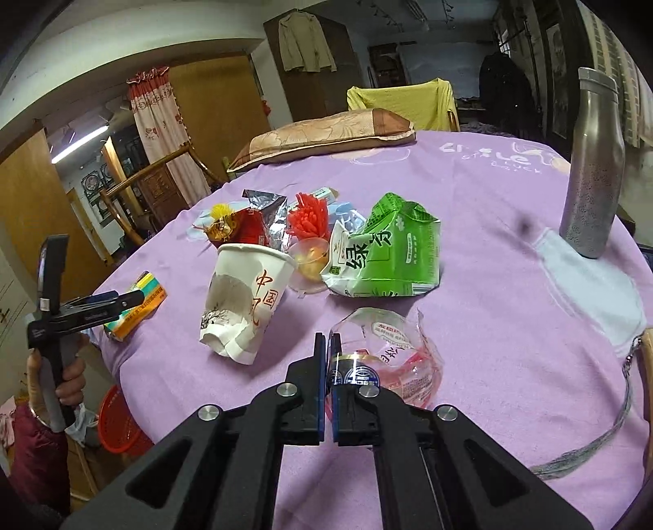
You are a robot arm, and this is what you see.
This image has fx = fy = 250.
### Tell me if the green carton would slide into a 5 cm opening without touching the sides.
no

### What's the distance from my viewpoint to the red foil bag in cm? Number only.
26.6

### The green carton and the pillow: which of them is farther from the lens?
pillow

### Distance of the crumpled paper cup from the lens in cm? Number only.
17.7

